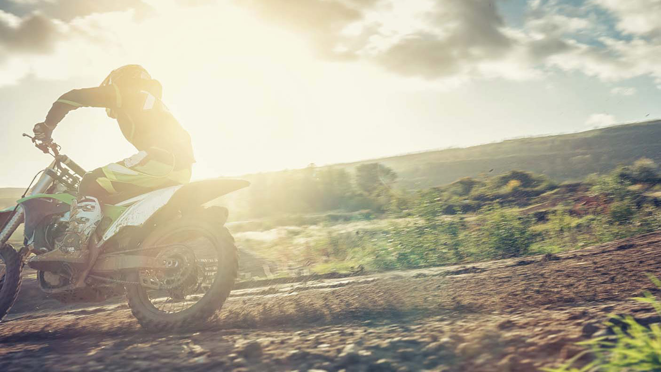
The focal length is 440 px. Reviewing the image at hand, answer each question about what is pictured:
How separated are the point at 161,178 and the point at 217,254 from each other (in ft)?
3.12

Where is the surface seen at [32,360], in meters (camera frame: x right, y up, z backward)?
(-1.74, -1.02, -2.55)

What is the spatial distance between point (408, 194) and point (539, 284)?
23.8ft

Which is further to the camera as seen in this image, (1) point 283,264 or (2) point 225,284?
(1) point 283,264

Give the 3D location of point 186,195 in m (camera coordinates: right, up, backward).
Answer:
(-1.18, -0.08, -3.58)

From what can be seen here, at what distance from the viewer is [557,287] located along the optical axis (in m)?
3.18

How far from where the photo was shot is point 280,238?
15.3m

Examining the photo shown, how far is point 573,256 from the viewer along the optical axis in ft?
15.3

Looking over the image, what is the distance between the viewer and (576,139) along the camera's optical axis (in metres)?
49.4

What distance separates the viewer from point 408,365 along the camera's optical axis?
6.44ft

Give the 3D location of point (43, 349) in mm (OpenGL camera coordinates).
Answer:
(-1906, -1082, -2906)

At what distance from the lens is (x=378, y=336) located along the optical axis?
2471 mm

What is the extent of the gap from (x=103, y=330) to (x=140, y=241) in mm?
765

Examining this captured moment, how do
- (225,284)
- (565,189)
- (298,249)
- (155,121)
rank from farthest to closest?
(565,189), (298,249), (155,121), (225,284)

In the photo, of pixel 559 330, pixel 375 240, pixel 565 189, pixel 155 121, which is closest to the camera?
pixel 559 330

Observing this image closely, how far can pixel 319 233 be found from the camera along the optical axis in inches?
603

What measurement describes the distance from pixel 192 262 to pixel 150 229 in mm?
513

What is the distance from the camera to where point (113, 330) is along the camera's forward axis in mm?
3533

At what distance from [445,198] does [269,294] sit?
7.03 metres

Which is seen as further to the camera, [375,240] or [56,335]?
[375,240]

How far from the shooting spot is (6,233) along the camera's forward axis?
419cm

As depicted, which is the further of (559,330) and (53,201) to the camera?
(53,201)

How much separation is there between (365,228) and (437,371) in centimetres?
1182
